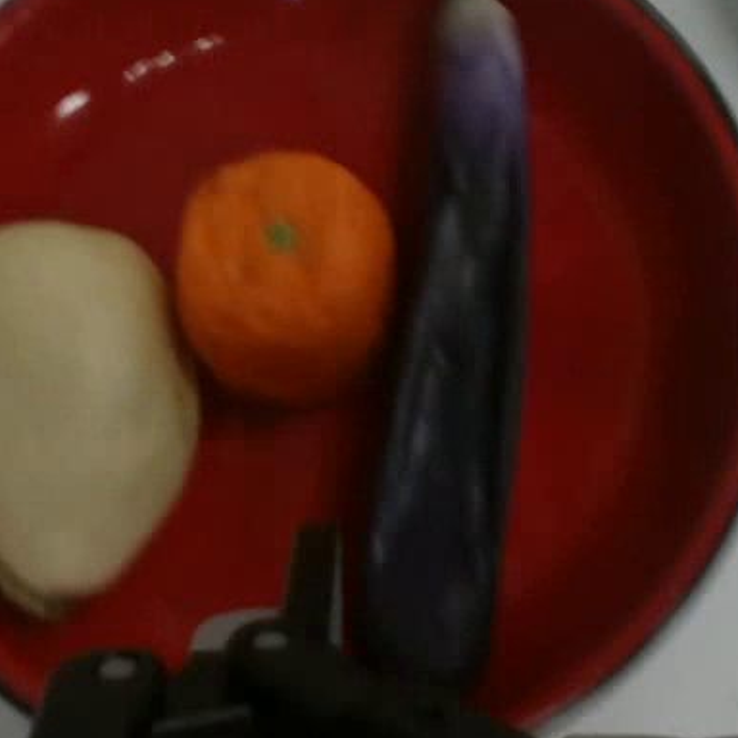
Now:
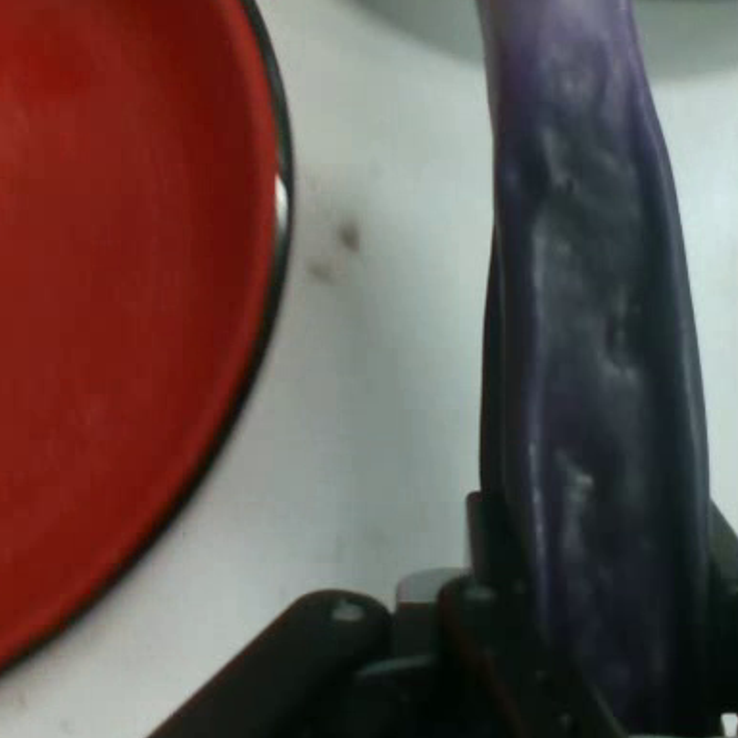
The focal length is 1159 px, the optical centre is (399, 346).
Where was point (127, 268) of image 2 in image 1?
[607, 371]
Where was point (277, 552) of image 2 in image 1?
[725, 648]
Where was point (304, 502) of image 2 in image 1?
out of view
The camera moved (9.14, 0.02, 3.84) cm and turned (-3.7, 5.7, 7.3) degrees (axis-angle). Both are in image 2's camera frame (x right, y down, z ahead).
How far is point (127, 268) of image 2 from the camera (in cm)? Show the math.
Match in image 1: (607, 371)
Lens distortion: small
Corrected for the turn = (607, 371) rotated by (3.7, -5.7, -7.3) degrees = (487, 277)
Disparity in x = 487 − 127 = 360 px
Pixels from centre = 487 − 399 = 88 px
Depth = (focal length × move right − pixels from centre × move ahead) ÷ disparity = (1159 × 9.14 − 88 × 3.84) ÷ 360 = (10593.26 − 337.92) ÷ 360 = 10255.34 ÷ 360 = 28.5 cm
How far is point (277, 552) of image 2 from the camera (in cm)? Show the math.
Match in image 1: (725, 648)
Lens distortion: small
Corrected for the turn = (725, 648) rotated by (3.7, -5.7, -7.3) degrees = (630, 528)
Disparity in x = 630 − 277 = 353 px
Pixels from centre = 630 − 399 = 231 px
Depth = (focal length × move right − pixels from centre × move ahead) ÷ disparity = (1159 × 9.14 − 231 × 3.84) ÷ 353 = (10593.26 − 887.04) ÷ 353 = 9706.22 ÷ 353 = 27.5 cm
